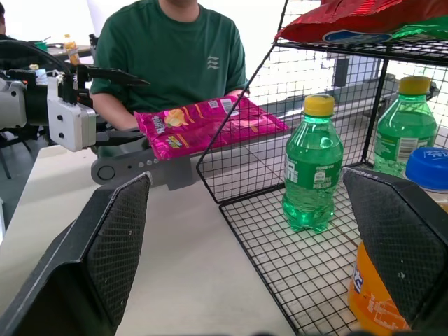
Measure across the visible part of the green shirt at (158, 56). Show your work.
True span: about 45.7 cm
Endpoints: (96, 56), (244, 56)
Span in pixels = 244 - 96 = 148 px
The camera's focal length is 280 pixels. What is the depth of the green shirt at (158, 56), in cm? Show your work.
Distance from the camera = focal length * true span / span in pixels = 280 * 45.7 / 148 = 86.5 cm
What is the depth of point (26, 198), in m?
0.451
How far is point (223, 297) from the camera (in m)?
0.265
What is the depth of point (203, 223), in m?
0.364
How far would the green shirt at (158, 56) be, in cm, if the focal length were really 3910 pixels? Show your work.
Distance from the camera = focal length * true span / span in pixels = 3910 * 45.7 / 148 = 1207.3 cm
